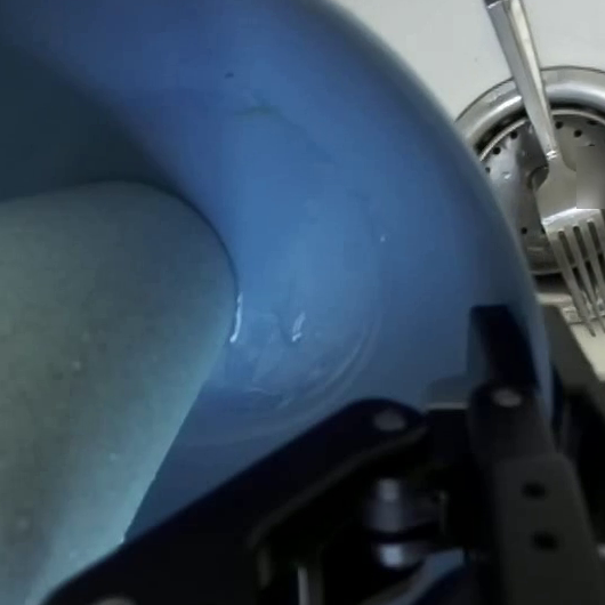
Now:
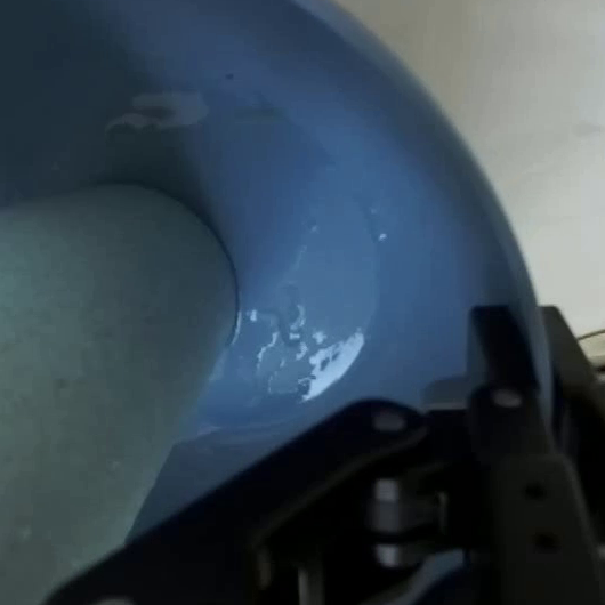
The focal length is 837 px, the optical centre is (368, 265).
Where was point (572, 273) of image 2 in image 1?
[439, 63]
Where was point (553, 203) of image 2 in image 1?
[401, 18]
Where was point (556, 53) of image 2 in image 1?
out of view
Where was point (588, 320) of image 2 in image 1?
[467, 93]
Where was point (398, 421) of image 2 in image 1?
on the gripper
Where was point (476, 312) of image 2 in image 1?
on the gripper
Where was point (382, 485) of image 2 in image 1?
on the gripper
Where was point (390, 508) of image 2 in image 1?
on the gripper
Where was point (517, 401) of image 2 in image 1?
on the gripper
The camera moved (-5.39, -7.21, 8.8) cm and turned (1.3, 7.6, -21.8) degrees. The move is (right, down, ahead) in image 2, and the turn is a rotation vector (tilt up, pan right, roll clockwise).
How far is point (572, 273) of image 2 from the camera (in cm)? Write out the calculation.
In image 1: (439, 63)
Lens distortion: small
Without the rotation = (439, 63) rotated by (-1.3, -7.6, 21.8) degrees = (396, 104)
Shift in x = 396 - 572 = -176 px
Pixels from centre = 396 - 368 = 28 px
Depth = (focal length * move right - pixels from centre * move ahead) / shift = (837 * (-5.39) - 28 * 8.8) / (-176) = (-4511.43 - 246.4) / (-176) = -4757.83 / (-176) = 27.0 cm
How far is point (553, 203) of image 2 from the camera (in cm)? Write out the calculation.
In image 1: (401, 18)
Lens distortion: small
Without the rotation = (401, 18) rotated by (-1.3, -7.6, 21.8) degrees = (378, 48)
Shift in x = 378 - 553 = -175 px
Pixels from centre = 378 - 368 = 10 px
Depth = (focal length * move right - pixels from centre * move ahead) / shift = (837 * (-5.39) - 10 * 8.8) / (-175) = (-4511.43 - 88) / (-175) = -4599.43 / (-175) = 26.3 cm
